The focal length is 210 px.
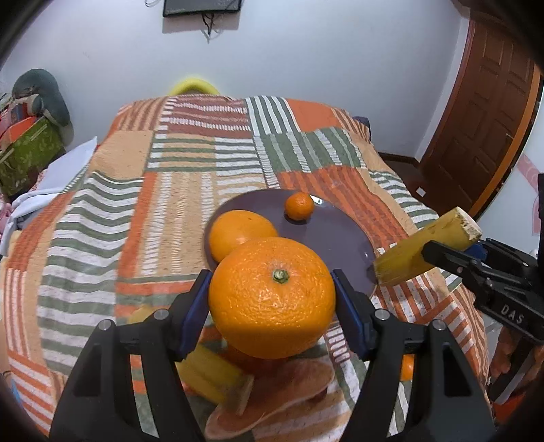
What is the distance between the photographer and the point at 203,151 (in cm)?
34.7

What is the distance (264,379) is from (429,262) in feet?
0.50

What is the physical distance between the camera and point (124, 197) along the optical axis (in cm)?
24.2

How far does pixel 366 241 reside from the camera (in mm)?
241

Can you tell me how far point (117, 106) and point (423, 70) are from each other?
2.23m

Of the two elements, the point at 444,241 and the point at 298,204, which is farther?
the point at 298,204

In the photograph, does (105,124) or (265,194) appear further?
(105,124)

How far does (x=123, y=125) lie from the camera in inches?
12.12

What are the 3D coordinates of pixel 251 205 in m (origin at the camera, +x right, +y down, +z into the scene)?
(-0.027, -0.017, 0.259)

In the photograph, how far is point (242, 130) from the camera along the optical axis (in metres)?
0.42

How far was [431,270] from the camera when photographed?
238 mm

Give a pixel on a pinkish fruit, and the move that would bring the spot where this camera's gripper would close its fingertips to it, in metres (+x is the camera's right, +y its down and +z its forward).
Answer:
(272,391), offset (0.000, 0.087, -0.020)

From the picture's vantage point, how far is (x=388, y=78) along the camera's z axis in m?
1.10

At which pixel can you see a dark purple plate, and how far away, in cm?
(333, 235), 25.2 cm

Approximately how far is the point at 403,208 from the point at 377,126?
58.70 inches

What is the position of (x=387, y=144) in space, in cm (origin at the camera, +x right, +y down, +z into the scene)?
(104.0, -67.9, 160.6)

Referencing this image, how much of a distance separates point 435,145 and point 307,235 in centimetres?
207.2

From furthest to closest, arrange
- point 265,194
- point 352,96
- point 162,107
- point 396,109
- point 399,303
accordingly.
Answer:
1. point 396,109
2. point 352,96
3. point 162,107
4. point 265,194
5. point 399,303

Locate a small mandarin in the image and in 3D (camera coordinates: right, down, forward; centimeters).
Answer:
(299, 206), at (3.2, -1.6, 25.0)

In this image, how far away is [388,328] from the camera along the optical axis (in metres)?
0.06
